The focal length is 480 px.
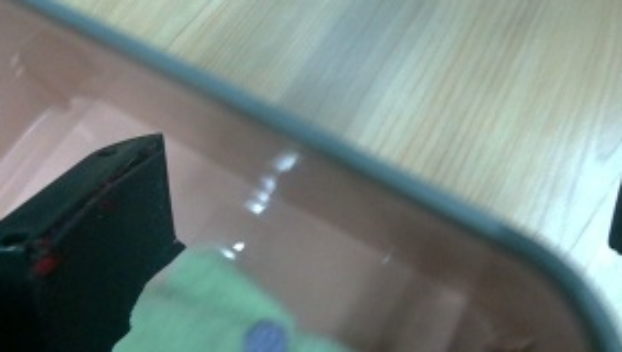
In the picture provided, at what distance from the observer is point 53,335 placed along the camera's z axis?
0.215 ft

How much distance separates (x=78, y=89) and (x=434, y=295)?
191 millimetres

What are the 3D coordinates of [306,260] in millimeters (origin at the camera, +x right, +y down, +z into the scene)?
(-1, 36, 208)

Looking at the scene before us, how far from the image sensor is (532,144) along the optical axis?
0.210m

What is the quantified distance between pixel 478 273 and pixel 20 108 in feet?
0.728

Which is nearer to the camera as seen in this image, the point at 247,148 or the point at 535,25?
the point at 247,148

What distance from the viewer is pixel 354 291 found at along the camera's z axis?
201 mm

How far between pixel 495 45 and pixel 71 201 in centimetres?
21.3

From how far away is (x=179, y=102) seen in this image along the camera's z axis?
17.5 cm

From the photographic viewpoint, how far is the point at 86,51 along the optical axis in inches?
6.90

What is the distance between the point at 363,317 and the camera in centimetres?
19.8

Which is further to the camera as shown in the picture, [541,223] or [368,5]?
[368,5]

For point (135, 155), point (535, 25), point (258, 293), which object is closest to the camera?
point (135, 155)

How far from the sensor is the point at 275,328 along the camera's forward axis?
200mm

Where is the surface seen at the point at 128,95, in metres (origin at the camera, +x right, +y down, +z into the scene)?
(-0.079, -0.035, 0.212)

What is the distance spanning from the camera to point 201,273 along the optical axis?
211 mm

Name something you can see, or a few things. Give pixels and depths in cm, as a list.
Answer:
- cloth (234, 339): 20.0 cm

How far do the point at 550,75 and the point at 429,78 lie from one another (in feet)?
0.190
